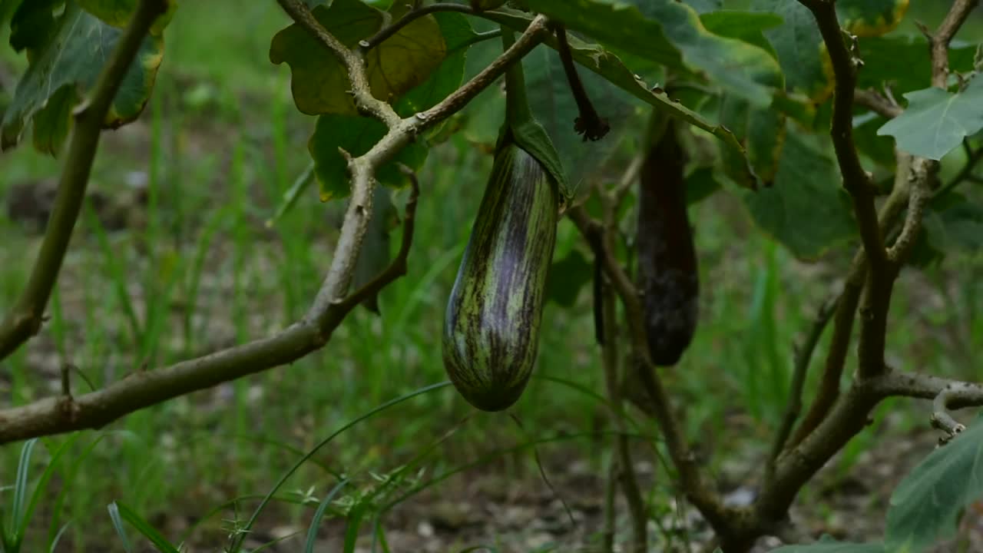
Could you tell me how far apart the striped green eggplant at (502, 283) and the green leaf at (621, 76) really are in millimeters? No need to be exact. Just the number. 128
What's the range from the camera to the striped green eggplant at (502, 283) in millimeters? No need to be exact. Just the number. 970
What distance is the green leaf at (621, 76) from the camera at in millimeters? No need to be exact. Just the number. 977
